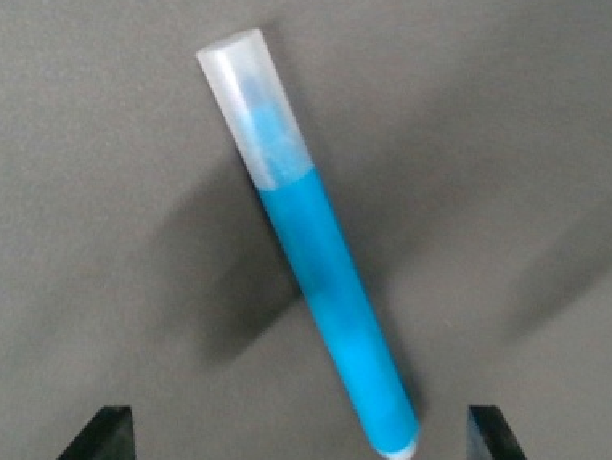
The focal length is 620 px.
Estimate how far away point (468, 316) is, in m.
0.184
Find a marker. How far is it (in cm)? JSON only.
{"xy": [320, 261], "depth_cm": 15.7}
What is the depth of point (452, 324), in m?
0.185
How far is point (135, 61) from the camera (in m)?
0.142
